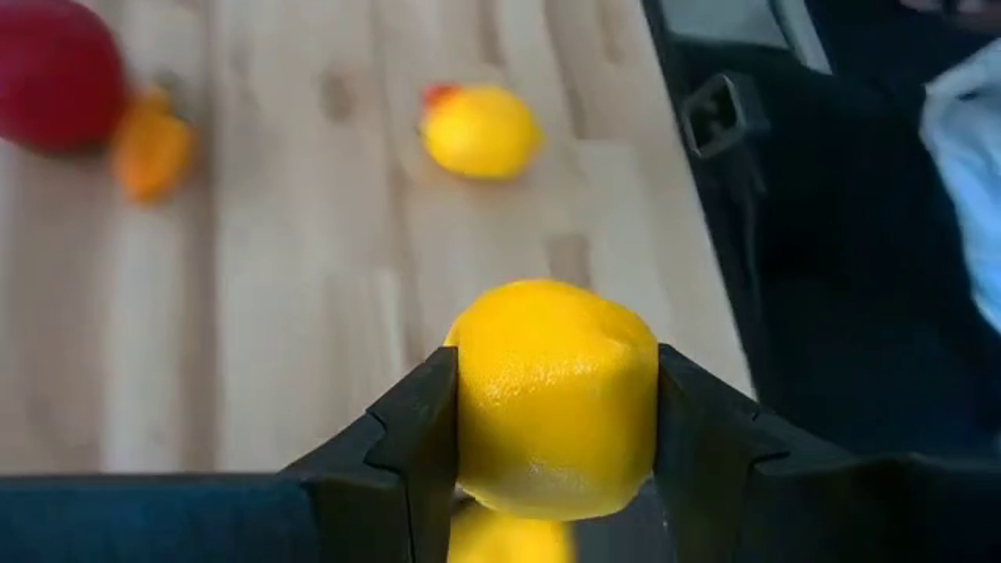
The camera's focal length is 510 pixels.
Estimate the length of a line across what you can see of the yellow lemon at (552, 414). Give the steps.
True size ≈ 4.6 cm
Edge pixels: (552, 280), (552, 519)
Size in the image = 519 - 280 = 239 px
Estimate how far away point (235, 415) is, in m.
0.236
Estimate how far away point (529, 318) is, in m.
0.098
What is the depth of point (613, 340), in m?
0.093
